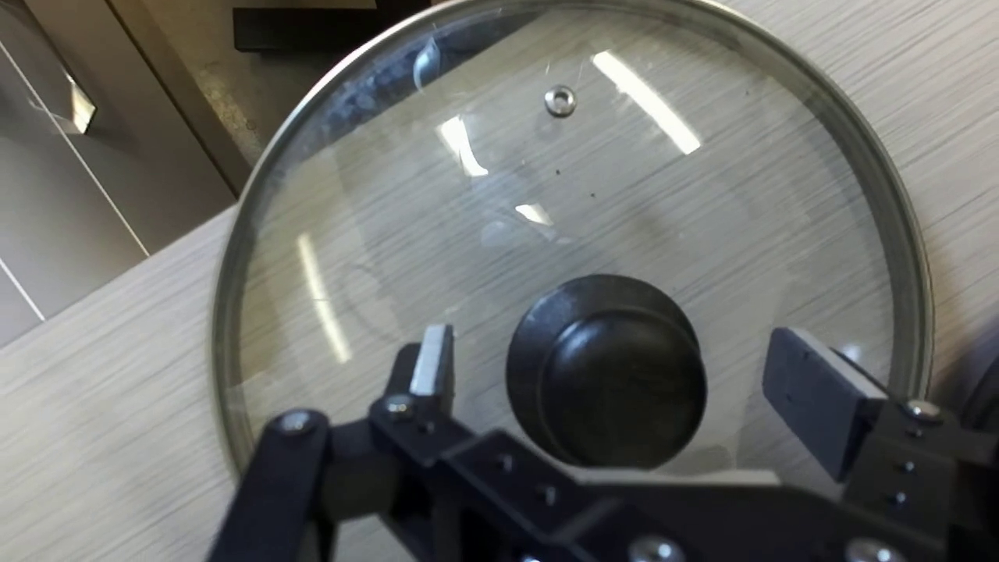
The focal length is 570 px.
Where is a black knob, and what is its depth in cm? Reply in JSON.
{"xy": [605, 368], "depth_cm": 14.8}
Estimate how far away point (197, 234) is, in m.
0.199
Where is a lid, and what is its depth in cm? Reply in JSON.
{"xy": [542, 143], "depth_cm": 20.0}
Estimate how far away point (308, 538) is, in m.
0.082
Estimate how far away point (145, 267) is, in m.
0.199
